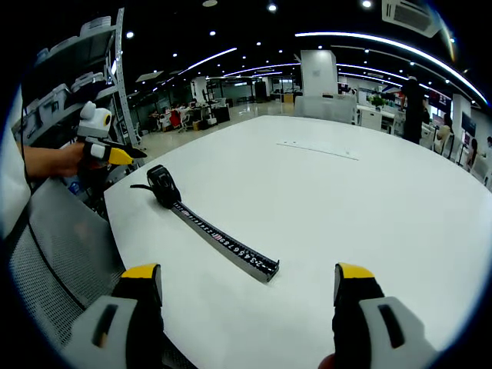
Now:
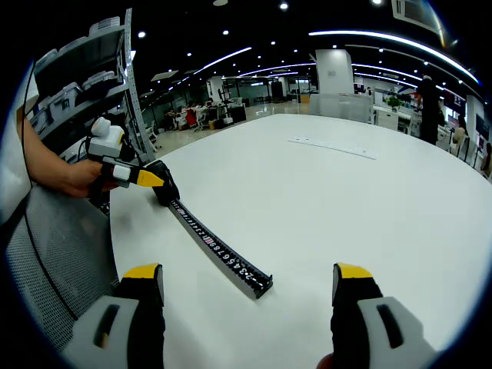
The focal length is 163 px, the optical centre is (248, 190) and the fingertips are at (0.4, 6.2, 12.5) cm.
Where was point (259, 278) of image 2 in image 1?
[267, 264]
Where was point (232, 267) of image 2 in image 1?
[243, 258]
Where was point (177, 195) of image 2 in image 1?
[179, 198]
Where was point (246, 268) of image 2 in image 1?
[255, 257]
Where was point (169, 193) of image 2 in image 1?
[171, 196]
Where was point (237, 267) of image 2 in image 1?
[247, 257]
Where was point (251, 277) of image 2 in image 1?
[261, 264]
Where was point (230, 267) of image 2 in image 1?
[241, 258]
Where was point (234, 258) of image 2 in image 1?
[244, 250]
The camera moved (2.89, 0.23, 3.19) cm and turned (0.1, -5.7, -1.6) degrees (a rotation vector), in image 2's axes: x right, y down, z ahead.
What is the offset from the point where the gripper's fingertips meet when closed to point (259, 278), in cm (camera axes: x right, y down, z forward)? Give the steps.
Same point in image 1: (267, 264)
Lens distortion: noticeable, but triangulation still works here
Without the rotation = (267, 264) rotated by (-0.1, 5.7, 1.6) degrees = (282, 266)
Parallax in x = 282 − 259 = 23 px
Pixels from centre = 282 − 248 = 34 px
Depth = (focal length × move right − pixels from centre × move ahead) ÷ parallax = (163 × 2.89 − 34 × 3.19) ÷ 23 = (471.07 − 108.46) ÷ 23 = 362.61 ÷ 23 = 15.8 cm
Right of the camera ≈ 1.1 cm
Down from the camera ≈ 9.6 cm
From the fingertips = (right, down, depth) − fingertips = (1.1, 9.6, 15.8) − (0.4, 6.2, 12.5) = (0.7, 3.4, 3.3) cm
Between the fingers? no
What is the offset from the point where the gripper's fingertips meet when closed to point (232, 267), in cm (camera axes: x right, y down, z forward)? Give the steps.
Same point in image 1: (243, 258)
Lens distortion: small
Without the rotation = (243, 258) rotated by (-0.1, 5.7, 1.6) degrees = (257, 258)
Parallax in x = 257 − 232 = 25 px
Pixels from centre = 257 − 248 = 9 px
Depth = (focal length × move right − pixels from centre × move ahead) ÷ parallax = (163 × 2.89 − 9 × 3.19) ÷ 25 = (471.07 − 28.71) ÷ 25 = 442.36 ÷ 25 = 17.7 cm
Right of the camera ≈ -1.9 cm
Down from the camera ≈ 9.2 cm
From the fingertips = (right, down, depth) − fingertips = (-1.9, 9.2, 17.7) − (0.4, 6.2, 12.5) = (-2.3, 3.0, 5.2) cm
Between the fingers? no
